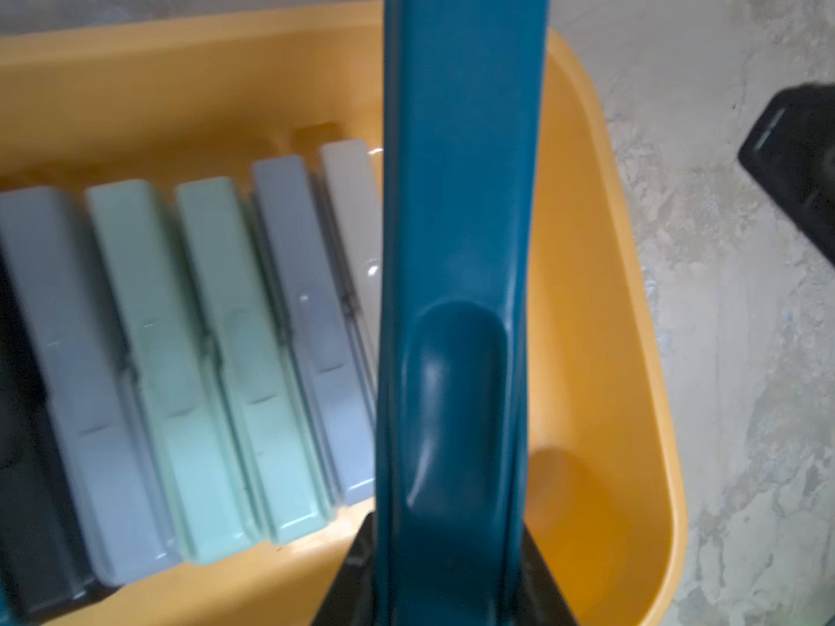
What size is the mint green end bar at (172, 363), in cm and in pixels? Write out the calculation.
Actual size ≈ 13.5 cm
Edges: (125, 181), (224, 557)
Apparent size = sqrt((224 - 125)^2 + (557 - 181)^2) = 389 px
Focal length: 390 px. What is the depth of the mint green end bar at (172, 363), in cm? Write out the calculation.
Depth = focal length * actual size / apparent size = 390 * 13.5 / 389 = 13.5 cm
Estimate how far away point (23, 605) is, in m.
0.134
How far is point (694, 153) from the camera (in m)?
0.241
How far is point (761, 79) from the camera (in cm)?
25.4
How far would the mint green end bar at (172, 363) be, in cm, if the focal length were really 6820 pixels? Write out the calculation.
Depth = focal length * actual size / apparent size = 6820 * 13.5 / 389 = 236.7 cm
